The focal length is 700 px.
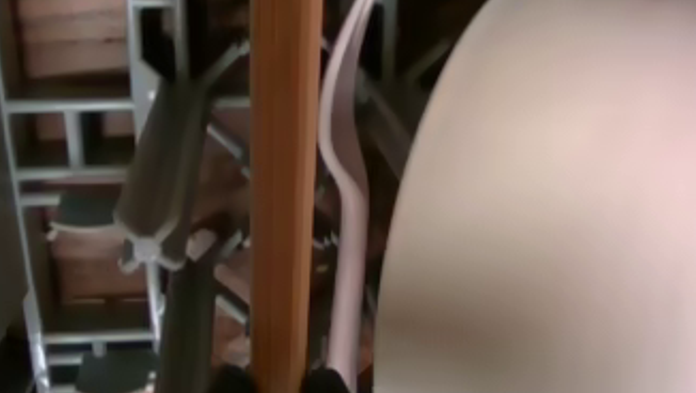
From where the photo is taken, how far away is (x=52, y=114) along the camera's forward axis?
177 mm

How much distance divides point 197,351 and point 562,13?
10.7cm

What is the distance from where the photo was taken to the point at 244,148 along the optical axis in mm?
179

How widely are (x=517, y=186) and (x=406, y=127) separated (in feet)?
0.198

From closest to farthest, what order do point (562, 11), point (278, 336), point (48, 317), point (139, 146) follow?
point (278, 336) < point (562, 11) < point (139, 146) < point (48, 317)

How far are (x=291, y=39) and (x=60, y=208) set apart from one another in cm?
12.2

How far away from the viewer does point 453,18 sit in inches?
7.03

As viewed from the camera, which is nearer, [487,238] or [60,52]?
[487,238]

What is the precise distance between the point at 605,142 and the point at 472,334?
0.103 ft

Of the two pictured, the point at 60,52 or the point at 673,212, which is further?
the point at 60,52

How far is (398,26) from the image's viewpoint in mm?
177

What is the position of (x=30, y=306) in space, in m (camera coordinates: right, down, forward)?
(-0.090, 0.031, 0.190)

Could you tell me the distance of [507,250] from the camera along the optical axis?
9.7 cm

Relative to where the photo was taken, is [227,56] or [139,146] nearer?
[139,146]

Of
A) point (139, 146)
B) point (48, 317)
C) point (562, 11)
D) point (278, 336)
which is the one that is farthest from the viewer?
point (48, 317)

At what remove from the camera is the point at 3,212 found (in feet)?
0.551

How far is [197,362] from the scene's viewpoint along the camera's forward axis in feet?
0.519

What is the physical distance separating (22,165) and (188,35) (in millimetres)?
57

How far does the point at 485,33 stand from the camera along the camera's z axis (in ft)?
0.354

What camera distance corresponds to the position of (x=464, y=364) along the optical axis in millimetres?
100

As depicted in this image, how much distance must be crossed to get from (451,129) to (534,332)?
0.030m

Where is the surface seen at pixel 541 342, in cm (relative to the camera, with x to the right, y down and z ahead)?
(2.5, 1.9, 9.6)

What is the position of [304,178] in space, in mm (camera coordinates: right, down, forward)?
(-5, -2, 78)
